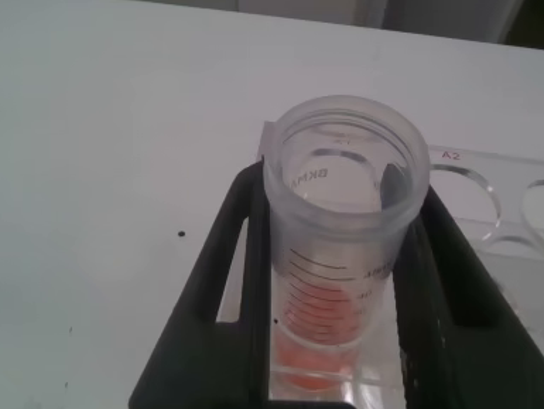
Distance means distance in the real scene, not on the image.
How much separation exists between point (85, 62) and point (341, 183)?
0.672 ft

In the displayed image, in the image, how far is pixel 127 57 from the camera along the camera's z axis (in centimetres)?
26.8

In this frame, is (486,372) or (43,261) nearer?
(486,372)

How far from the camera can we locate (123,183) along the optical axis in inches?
8.64

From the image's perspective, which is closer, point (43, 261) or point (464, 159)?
point (43, 261)

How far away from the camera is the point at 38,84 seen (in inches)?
10.01

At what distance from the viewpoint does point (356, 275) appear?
0.103m

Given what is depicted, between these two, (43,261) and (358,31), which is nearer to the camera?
(43,261)

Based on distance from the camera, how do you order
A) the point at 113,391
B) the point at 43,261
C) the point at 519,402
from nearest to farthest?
the point at 519,402 < the point at 113,391 < the point at 43,261

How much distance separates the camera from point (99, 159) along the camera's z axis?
22.7 centimetres

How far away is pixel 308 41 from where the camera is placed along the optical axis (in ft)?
0.927

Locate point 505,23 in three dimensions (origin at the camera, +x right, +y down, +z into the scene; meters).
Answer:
(0.441, -0.342, 0.840)

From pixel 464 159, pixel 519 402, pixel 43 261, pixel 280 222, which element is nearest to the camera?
pixel 519 402

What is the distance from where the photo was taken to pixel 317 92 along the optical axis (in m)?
0.259

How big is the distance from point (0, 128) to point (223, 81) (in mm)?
117

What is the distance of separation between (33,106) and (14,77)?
0.090ft

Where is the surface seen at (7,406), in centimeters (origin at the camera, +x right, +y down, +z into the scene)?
(-9.3, 7.1, 16.4)

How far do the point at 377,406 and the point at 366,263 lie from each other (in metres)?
0.090

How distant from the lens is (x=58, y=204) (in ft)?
0.696

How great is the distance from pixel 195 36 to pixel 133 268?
15.6 centimetres

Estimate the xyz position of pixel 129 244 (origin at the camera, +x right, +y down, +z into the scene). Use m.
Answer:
(-0.062, 0.017, 0.202)

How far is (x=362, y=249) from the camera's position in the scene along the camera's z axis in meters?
0.096

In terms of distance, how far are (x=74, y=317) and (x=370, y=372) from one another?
0.383 ft
